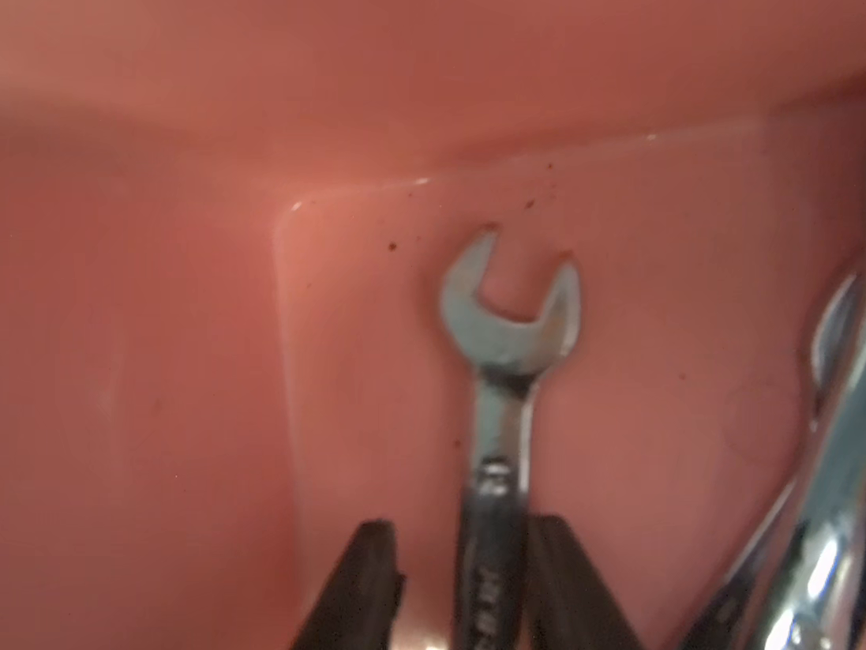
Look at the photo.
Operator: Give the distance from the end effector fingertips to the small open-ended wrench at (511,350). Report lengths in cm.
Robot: 4 centimeters
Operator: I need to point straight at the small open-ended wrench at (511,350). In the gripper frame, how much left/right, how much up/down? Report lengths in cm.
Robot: 1 centimeter to the right, then 3 centimeters up
